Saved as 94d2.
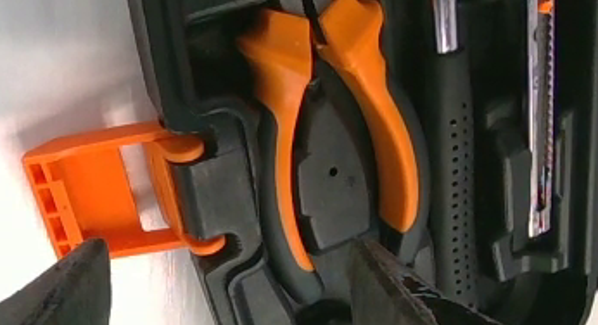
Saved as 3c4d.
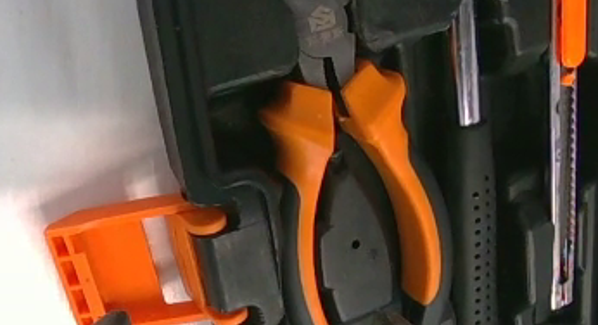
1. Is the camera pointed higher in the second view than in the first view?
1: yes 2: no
1
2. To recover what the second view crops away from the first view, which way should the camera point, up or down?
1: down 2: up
1
